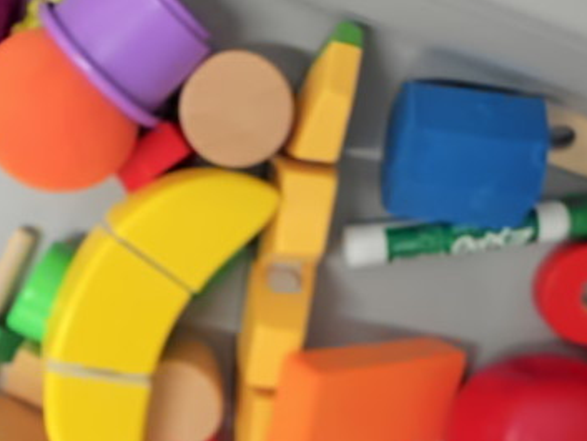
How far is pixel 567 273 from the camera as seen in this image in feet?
1.230

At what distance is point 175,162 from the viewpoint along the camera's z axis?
33.6 centimetres

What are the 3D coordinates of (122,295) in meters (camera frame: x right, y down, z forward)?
(-0.064, 0.028, 0.309)

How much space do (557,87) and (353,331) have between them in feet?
0.450

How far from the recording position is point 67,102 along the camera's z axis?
0.957ft

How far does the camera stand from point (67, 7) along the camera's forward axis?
0.979 feet

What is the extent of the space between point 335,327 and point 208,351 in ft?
0.199

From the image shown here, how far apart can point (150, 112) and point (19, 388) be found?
14.6cm

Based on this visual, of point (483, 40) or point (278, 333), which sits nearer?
point (483, 40)

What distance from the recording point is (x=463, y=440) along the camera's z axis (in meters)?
0.357

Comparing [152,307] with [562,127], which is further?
[562,127]

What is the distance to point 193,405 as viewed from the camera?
34.8 cm

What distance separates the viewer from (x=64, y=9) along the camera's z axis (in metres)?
0.299

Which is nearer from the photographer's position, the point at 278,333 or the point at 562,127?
the point at 278,333

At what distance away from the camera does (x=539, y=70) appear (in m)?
0.312

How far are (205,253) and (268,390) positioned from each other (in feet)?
0.244

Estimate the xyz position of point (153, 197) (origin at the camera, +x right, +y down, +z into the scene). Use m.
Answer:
(-0.051, -0.009, 0.308)

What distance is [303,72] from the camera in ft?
1.186

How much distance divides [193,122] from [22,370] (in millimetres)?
134

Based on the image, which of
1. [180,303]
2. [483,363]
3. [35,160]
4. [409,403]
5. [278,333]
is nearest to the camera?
[35,160]

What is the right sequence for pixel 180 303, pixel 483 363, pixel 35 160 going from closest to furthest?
pixel 35 160, pixel 180 303, pixel 483 363

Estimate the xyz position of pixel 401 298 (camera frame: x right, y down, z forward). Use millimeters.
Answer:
(50, 36, 390)

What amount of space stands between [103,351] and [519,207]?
0.169 meters
